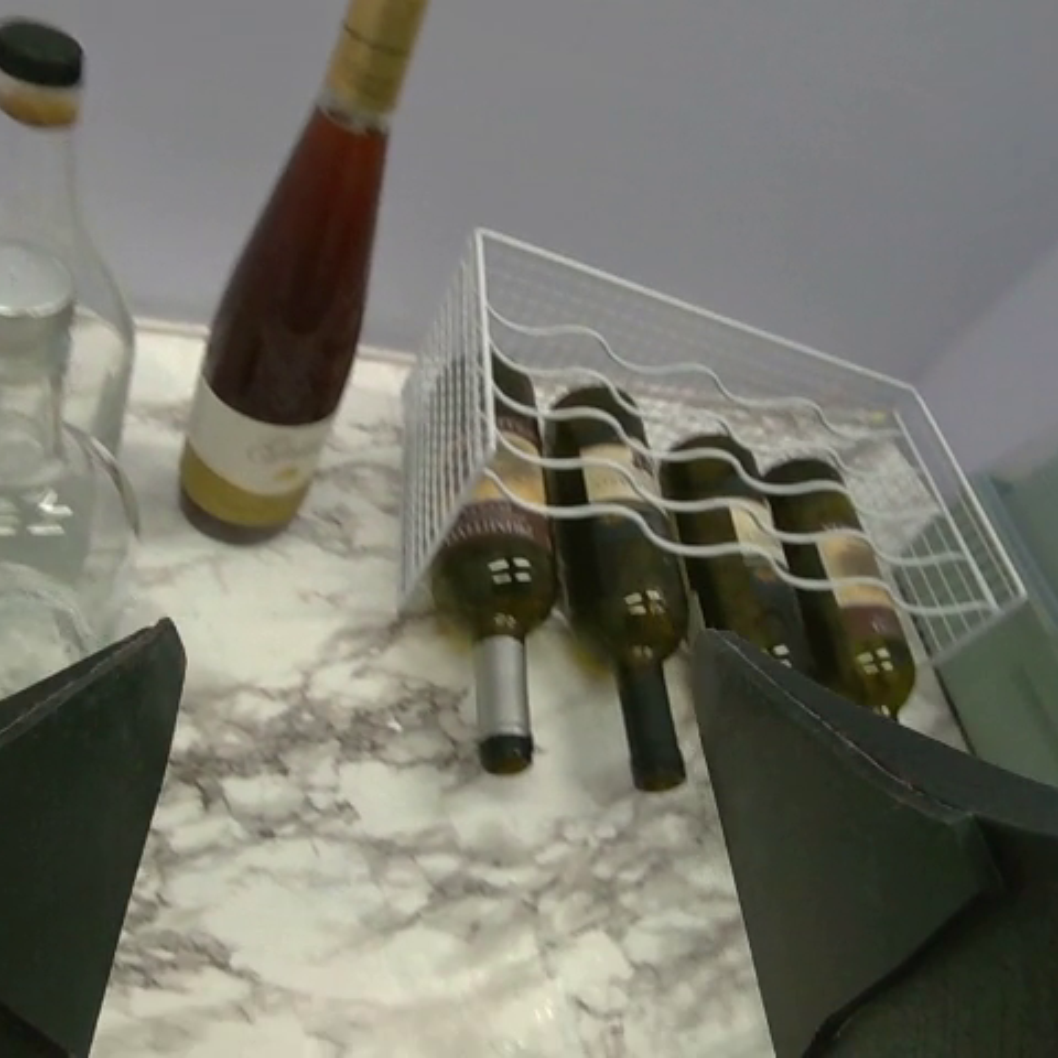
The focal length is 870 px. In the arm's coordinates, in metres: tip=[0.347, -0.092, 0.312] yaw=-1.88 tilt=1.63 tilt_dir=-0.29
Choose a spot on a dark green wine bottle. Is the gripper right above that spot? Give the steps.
Dark green wine bottle: pixel (494, 567)
Going straight down, the gripper lands at: (180, 1052)
Offset right in the picture ≈ 0.109 m
Offset up in the picture ≈ 0.233 m
Picture right, in the arm's axes = (cos(yaw), sin(yaw)) = (cos(-1.88), sin(-1.88)) = (-0.304, -0.953)
Picture up, in the arm's axes = (-sin(yaw), cos(yaw)) = (0.953, -0.304)
Move = offset right × picture right + offset up × picture up = 0.109 × (-0.304, -0.953) + 0.233 × (0.953, -0.304) = (0.189, -0.175) m
Goal = tip + move = (0.347, -0.092) + (0.189, -0.175) = (0.536, -0.267) m
Distance to move = √(0.189² + (-0.175)²) = 0.258 m
Lined up (within 0.02 m)? 0.258 ≥ 0.02, so no
